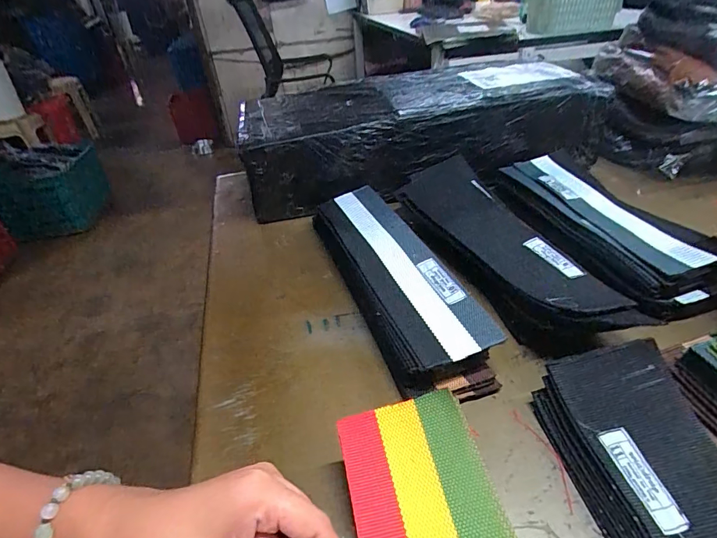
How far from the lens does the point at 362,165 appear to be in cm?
55.6

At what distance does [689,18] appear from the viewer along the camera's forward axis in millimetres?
564

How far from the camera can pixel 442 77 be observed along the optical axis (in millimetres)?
618

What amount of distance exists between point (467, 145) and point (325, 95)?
24.0cm

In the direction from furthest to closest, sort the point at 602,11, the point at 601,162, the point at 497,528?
the point at 602,11 → the point at 601,162 → the point at 497,528

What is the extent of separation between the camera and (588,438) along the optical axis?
277 millimetres

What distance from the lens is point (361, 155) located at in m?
0.546

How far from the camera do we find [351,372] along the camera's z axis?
14.33 inches

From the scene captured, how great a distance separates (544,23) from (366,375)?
5.200ft

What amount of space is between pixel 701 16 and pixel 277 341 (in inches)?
27.07

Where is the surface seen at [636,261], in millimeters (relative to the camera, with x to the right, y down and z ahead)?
(262, -7, 389)

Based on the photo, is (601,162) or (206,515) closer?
(206,515)

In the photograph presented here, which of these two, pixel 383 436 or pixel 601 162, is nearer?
pixel 383 436

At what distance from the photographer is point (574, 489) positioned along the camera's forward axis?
0.276 meters

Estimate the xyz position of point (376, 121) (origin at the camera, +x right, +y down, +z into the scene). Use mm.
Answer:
(23, -188, 528)

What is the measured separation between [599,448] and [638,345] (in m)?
0.085

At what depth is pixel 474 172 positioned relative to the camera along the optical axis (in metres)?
0.551

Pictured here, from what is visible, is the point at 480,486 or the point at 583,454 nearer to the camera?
the point at 480,486

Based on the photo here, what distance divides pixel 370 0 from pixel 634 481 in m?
2.846

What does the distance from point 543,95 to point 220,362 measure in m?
0.515

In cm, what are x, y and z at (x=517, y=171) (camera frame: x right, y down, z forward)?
(21.4, -13.1, 55.6)

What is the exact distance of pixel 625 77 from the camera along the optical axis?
63.1 cm

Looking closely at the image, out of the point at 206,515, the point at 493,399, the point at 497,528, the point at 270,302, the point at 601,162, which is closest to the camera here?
the point at 206,515
